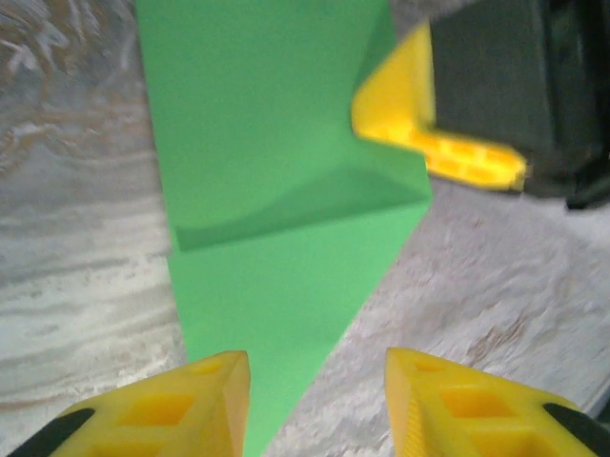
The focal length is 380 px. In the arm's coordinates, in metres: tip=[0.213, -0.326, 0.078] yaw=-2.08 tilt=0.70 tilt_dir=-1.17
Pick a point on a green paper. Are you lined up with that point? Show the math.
Green paper: pixel (293, 211)
Where the gripper would land if lowered vertically: (256, 337)
Offset right in the image ≈ 0.012 m
Offset up in the image ≈ 0.046 m
Image right, in the arm's axes = (cos(yaw), sin(yaw)) = (cos(-2.08), sin(-2.08)) = (-0.487, -0.873)
Image up, in the arm's axes = (-sin(yaw), cos(yaw)) = (0.873, -0.487)
Move = offset right × image right + offset up × image up = 0.012 × (-0.487, -0.873) + 0.046 × (0.873, -0.487) = (0.034, -0.033) m
New position = tip + move = (0.213, -0.326) + (0.034, -0.033) = (0.247, -0.359) m
Distance to move = √(0.034² + (-0.033)²) = 0.047 m
Lined up (within 0.02 m)? 0.047 ≥ 0.02, so no
